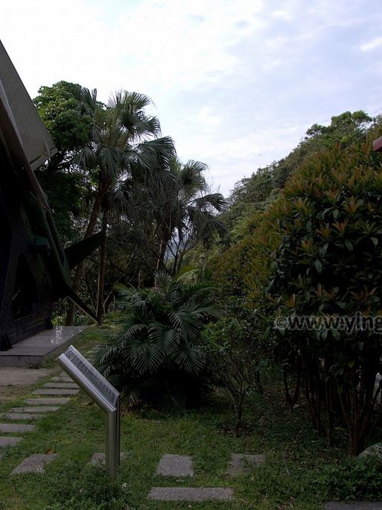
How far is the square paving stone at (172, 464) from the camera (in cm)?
437.9
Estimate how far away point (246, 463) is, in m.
4.445
